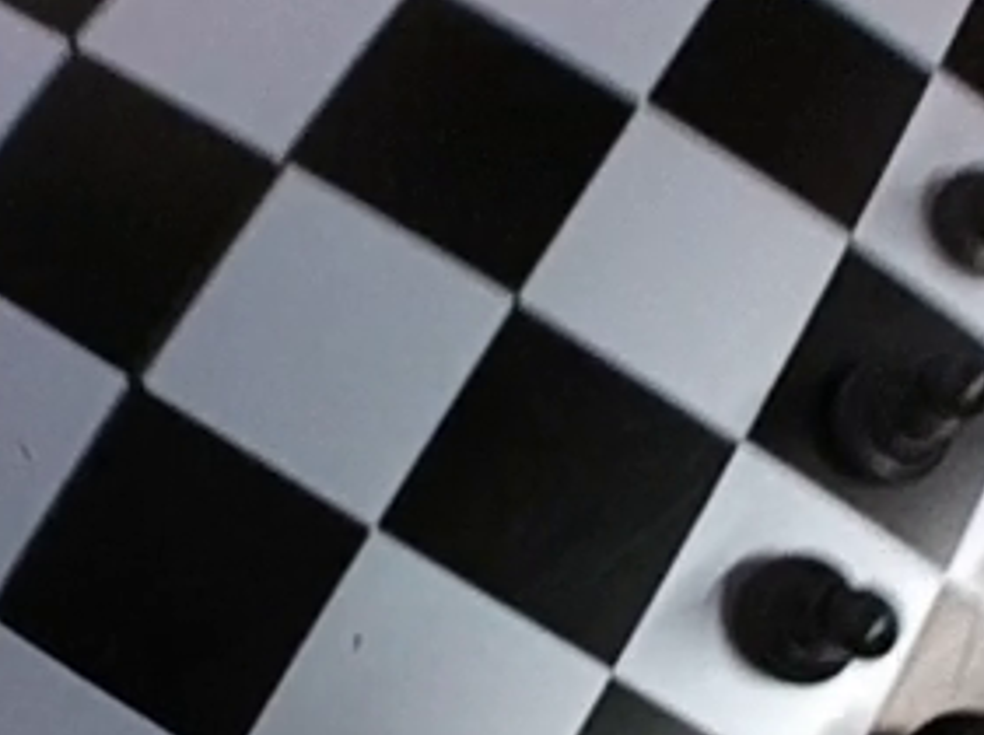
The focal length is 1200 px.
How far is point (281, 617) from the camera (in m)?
0.131
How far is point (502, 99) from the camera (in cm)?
14.0
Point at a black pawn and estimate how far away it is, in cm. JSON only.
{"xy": [800, 621], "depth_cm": 13.1}
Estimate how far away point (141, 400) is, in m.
0.131
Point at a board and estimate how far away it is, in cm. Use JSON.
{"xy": [145, 267], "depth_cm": 13.3}
